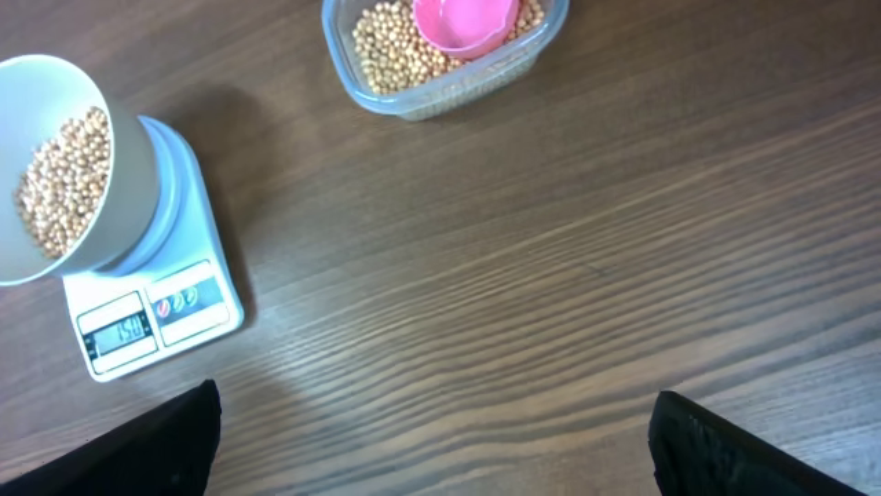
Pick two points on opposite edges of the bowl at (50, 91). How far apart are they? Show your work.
Physical span ≈ 14.7 cm
Opposite edges: (79, 68), (79, 270)
Span in the image = 270 - 68 = 202 px
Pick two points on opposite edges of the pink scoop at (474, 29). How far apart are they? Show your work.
Physical span ≈ 6.6 cm
Opposite edges: (419, 29), (510, 29)
Span in the image = 510 - 419 = 91 px
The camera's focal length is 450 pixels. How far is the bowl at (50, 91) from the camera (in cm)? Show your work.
Depth = focal length * physical span / span in the image = 450 * 14.7 / 202 = 32.7 cm
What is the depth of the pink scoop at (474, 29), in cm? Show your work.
Depth = focal length * physical span / span in the image = 450 * 6.6 / 91 = 32.6 cm
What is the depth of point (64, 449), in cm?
40.0
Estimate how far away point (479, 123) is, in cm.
35.5
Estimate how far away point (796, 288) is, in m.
0.296
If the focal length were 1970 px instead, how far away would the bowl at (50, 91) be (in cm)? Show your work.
Depth = focal length * physical span / span in the image = 1970 * 14.7 / 202 = 143.4 cm
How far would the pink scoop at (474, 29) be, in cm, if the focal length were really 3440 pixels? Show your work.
Depth = focal length * physical span / span in the image = 3440 * 6.6 / 91 = 249.5 cm
